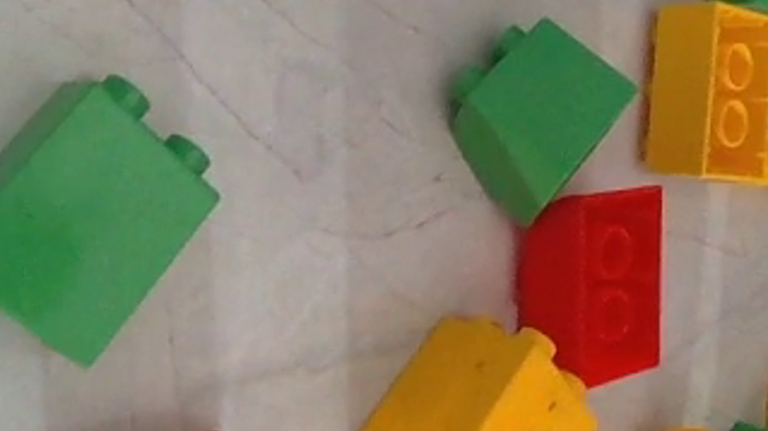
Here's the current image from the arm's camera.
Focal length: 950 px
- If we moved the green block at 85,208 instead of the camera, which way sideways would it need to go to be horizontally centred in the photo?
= right
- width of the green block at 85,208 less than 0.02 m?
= Nope
